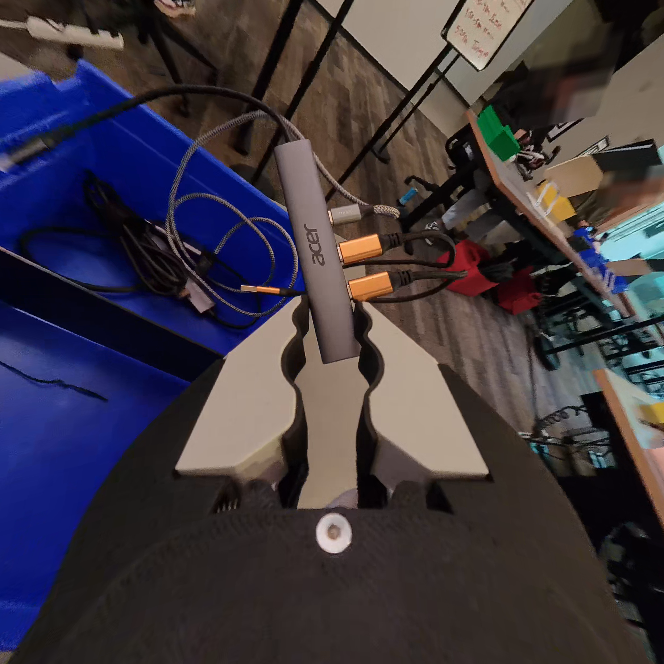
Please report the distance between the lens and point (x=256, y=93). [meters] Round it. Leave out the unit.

1.49

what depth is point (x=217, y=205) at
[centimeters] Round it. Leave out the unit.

26

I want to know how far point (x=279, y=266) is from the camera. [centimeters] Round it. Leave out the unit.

30

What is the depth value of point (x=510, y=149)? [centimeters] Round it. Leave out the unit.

178

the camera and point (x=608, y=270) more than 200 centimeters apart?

yes

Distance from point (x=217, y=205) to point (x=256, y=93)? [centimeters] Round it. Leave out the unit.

167

